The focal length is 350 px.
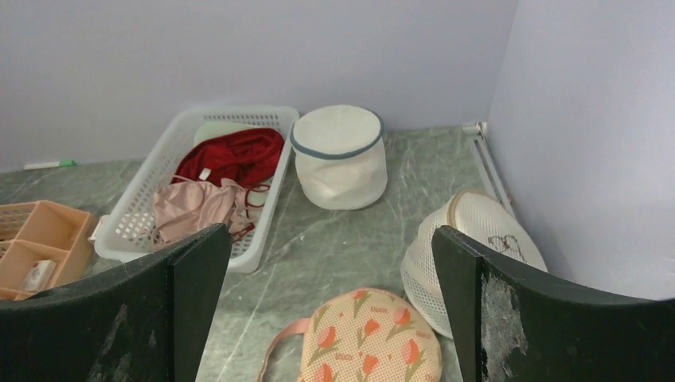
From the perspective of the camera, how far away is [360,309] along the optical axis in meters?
0.47

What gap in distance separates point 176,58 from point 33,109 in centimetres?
34.7

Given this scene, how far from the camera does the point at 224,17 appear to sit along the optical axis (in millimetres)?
571

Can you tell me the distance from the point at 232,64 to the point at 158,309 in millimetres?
623

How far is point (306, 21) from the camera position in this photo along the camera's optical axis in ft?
1.90

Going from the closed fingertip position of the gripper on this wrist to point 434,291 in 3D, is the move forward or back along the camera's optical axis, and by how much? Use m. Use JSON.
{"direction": "forward", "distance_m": 0.296}

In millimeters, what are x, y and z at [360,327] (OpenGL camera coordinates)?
(23, -181, -452)

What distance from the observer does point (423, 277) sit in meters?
0.45

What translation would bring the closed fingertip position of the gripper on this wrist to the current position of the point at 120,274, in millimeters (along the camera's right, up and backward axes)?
(-52, -4, 60)

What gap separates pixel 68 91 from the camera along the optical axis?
671 mm

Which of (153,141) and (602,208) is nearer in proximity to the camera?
(602,208)

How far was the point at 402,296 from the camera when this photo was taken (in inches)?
20.58

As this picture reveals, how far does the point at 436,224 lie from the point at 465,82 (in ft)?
1.21

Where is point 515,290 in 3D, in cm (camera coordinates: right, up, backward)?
(3.9, -2.3, -7.8)

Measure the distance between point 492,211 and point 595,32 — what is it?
0.783ft

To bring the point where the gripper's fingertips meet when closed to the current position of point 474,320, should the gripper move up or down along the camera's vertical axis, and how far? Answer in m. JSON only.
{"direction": "down", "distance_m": 0.020}

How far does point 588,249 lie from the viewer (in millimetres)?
441

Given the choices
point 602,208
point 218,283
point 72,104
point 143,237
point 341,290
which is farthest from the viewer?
point 72,104

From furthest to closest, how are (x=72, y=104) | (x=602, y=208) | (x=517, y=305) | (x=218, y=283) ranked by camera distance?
(x=72, y=104)
(x=602, y=208)
(x=218, y=283)
(x=517, y=305)

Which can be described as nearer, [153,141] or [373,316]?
[373,316]

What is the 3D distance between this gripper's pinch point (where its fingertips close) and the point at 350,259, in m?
0.43

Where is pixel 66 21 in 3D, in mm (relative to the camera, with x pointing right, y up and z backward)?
(-463, 280, -571)

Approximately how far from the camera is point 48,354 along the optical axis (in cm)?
5.9

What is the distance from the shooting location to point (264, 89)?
2.225ft

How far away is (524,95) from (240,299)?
1.869 feet

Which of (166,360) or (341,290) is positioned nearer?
(166,360)

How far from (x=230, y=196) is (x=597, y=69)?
562mm
